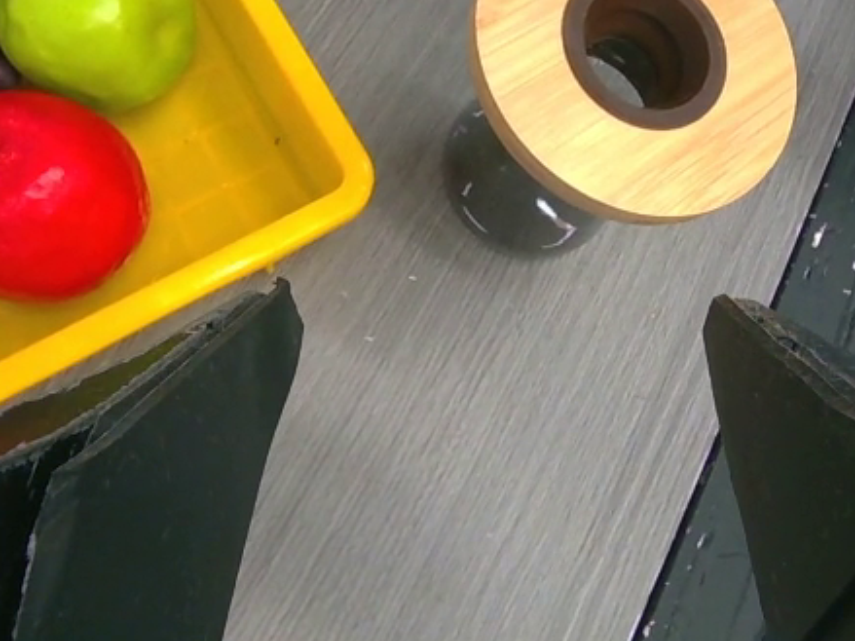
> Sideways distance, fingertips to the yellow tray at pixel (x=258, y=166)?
Maybe 11.4 centimeters to the left.
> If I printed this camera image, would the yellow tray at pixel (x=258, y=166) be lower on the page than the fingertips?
No.
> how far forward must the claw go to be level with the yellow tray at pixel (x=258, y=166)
Approx. 16.0 centimeters.
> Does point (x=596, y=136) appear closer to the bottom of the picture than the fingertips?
No.
